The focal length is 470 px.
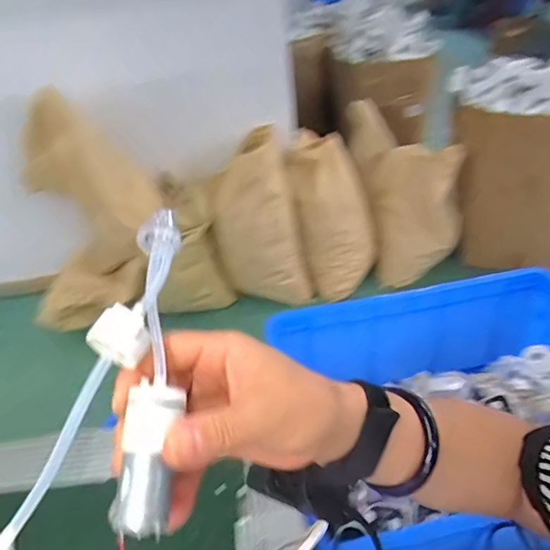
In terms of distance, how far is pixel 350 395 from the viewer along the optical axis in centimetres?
27.1

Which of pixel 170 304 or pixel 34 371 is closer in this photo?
pixel 170 304

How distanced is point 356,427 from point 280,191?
4.866 feet

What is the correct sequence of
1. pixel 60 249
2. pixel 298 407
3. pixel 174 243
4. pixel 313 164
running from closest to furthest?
pixel 298 407
pixel 174 243
pixel 313 164
pixel 60 249

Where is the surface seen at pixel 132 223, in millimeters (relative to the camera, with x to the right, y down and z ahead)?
(-514, -187, 1680)

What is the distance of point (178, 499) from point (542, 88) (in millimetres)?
1720

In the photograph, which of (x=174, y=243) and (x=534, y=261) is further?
(x=534, y=261)

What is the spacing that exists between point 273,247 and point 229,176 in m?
0.319

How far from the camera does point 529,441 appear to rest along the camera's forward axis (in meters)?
0.333

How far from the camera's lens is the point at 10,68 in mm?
1918

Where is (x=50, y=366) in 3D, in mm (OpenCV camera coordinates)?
(-976, 397, 2027)

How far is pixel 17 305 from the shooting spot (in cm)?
197.1

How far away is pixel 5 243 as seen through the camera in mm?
2284

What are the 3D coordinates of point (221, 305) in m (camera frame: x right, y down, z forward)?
(-0.214, 0.124, 1.878)

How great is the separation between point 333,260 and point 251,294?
357 millimetres

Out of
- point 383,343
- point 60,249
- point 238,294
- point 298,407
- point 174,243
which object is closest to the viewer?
point 298,407

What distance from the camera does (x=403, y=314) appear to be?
0.815m

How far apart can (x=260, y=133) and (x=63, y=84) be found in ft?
3.355

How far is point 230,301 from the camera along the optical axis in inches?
74.73

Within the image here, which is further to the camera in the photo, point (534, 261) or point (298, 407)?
point (534, 261)

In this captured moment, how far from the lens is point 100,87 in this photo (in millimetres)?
2008

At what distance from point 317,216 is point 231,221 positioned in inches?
12.84

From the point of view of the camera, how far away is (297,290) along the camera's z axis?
1.878 m
